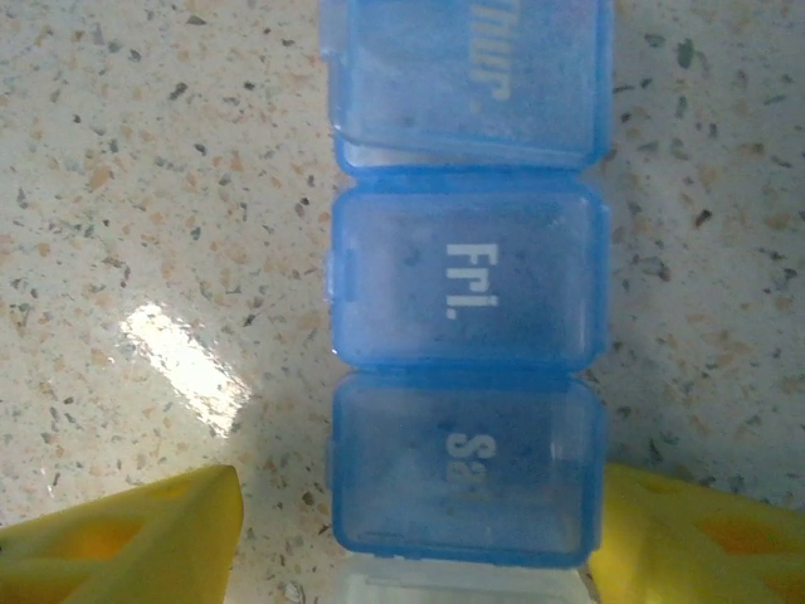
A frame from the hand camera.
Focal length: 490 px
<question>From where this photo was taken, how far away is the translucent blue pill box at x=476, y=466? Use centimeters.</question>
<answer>7.4</answer>
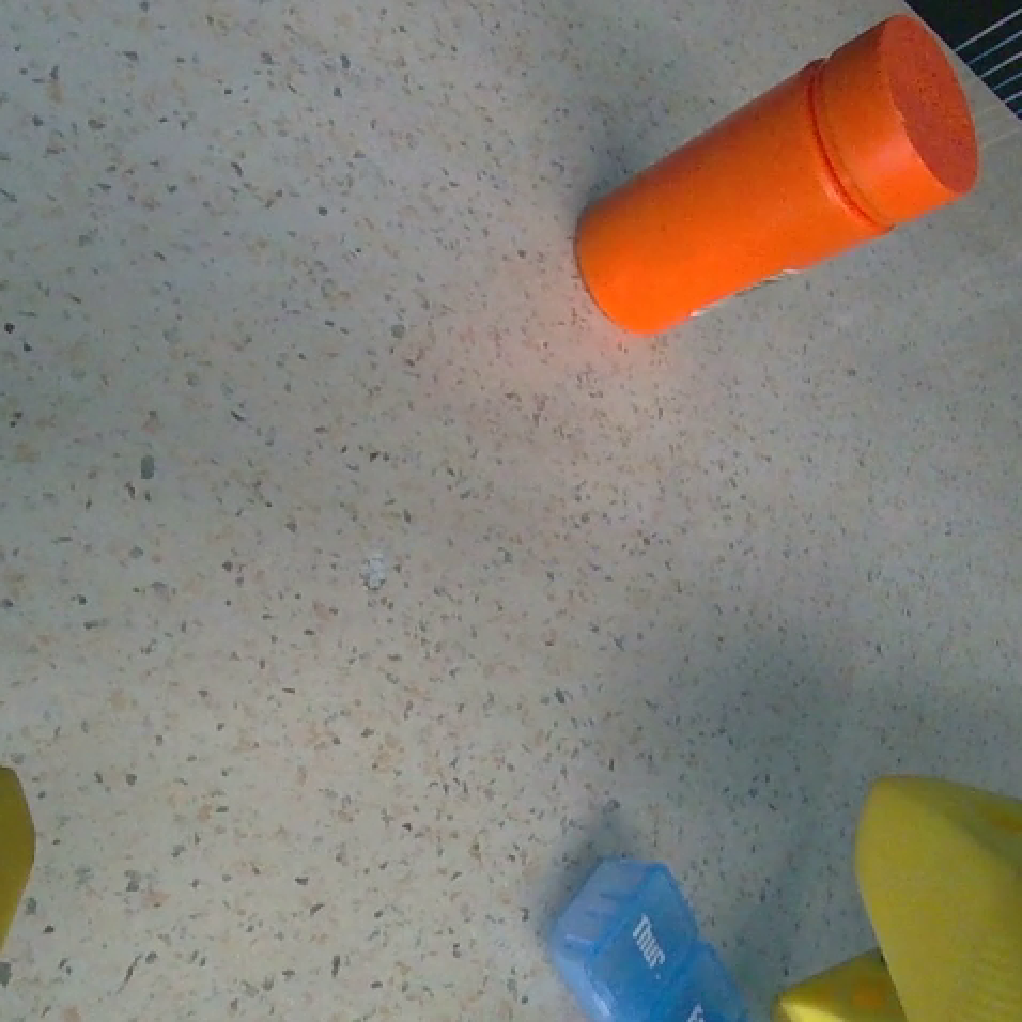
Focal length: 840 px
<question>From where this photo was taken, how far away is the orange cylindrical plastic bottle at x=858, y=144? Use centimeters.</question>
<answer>21.1</answer>
